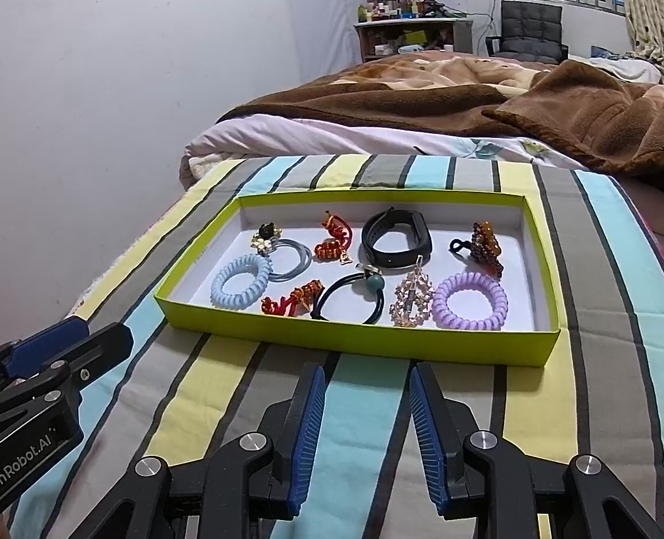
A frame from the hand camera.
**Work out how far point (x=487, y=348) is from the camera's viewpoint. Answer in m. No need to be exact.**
approx. 0.18 metres

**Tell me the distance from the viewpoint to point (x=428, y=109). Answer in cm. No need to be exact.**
approx. 70 centimetres

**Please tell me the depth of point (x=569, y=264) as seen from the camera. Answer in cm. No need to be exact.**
approx. 24 centimetres

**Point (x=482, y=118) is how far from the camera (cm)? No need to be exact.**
approx. 59 centimetres

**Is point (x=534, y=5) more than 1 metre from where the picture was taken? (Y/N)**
Y

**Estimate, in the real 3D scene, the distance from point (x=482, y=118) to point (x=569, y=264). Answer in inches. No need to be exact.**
approx. 18 inches

